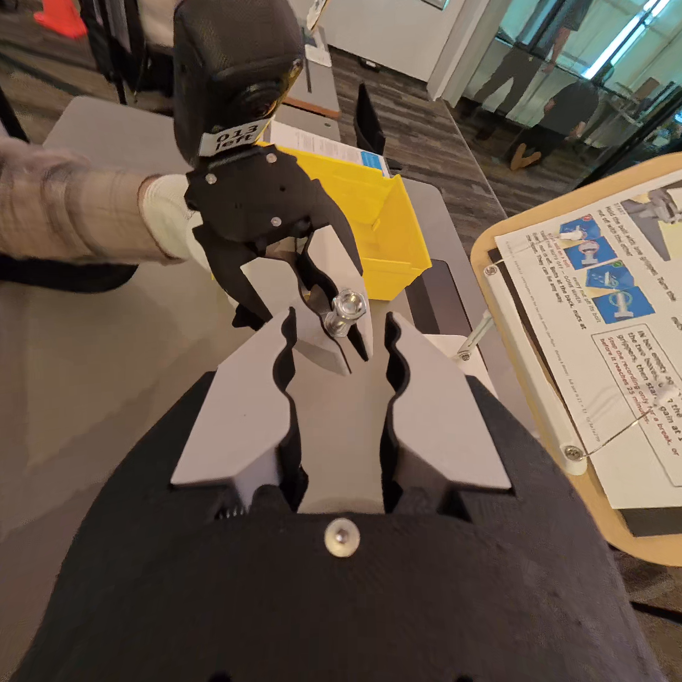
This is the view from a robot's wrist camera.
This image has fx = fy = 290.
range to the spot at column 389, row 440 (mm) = 74
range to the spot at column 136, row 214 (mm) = 243
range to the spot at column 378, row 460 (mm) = 358
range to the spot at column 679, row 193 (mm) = 274
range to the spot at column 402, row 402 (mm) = 82
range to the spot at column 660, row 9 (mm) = 3593
